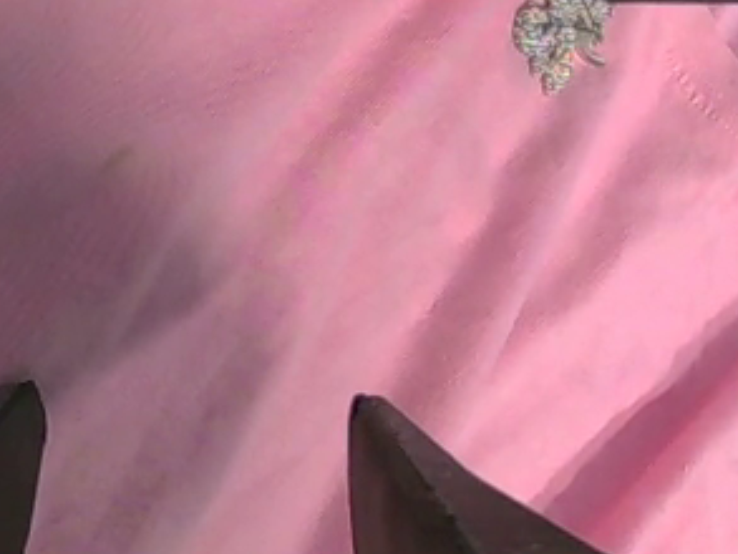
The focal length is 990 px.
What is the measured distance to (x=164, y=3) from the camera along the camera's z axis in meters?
0.15

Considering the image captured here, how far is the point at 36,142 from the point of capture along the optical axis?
13.6 centimetres

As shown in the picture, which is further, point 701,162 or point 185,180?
point 701,162

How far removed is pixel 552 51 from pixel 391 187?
6.1cm

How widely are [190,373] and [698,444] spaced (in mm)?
205

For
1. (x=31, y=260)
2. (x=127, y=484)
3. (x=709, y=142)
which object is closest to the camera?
(x=31, y=260)

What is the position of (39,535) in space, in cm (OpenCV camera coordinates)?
(-5.3, 4.2, 15.3)

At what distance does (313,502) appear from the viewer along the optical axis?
20.8 cm

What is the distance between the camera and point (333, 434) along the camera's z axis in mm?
208

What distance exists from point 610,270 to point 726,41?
7.4cm

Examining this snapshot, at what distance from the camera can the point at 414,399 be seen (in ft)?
0.74

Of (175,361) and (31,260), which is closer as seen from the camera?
(31,260)

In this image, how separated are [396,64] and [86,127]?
7.1cm

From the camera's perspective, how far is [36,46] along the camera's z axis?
0.433 feet

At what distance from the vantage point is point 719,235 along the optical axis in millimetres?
337

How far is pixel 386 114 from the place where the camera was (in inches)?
7.64

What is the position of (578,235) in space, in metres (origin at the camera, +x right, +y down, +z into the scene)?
(0.053, -0.011, 0.264)

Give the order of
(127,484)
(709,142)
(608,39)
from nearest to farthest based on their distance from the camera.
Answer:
(127,484) → (608,39) → (709,142)

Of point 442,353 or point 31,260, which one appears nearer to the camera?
point 31,260

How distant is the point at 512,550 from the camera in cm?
8.9

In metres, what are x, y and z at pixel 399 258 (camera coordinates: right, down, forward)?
(0.006, -0.004, 0.210)

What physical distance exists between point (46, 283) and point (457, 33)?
0.10 m
